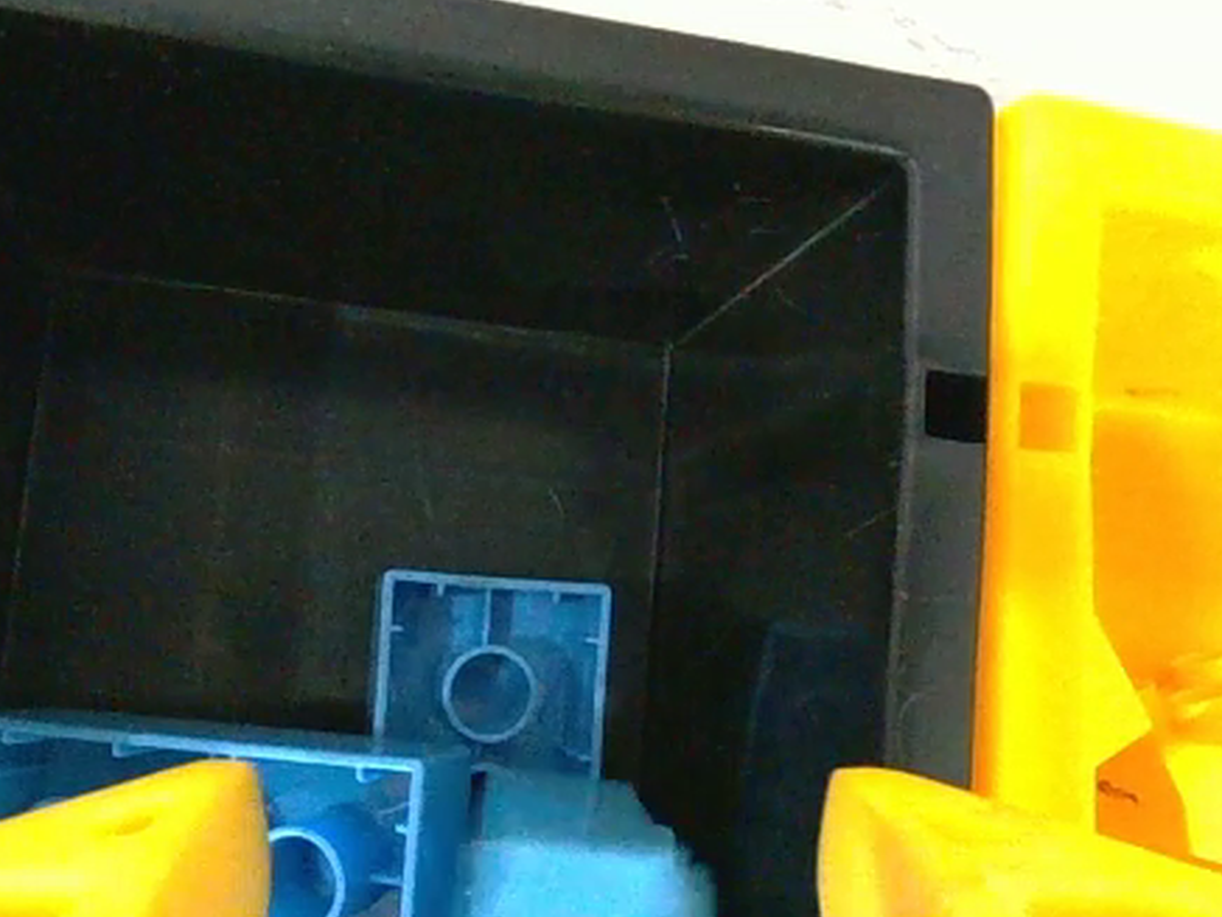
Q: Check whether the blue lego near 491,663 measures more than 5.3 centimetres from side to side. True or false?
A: false
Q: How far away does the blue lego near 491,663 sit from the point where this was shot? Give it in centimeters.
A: 14.8 centimetres
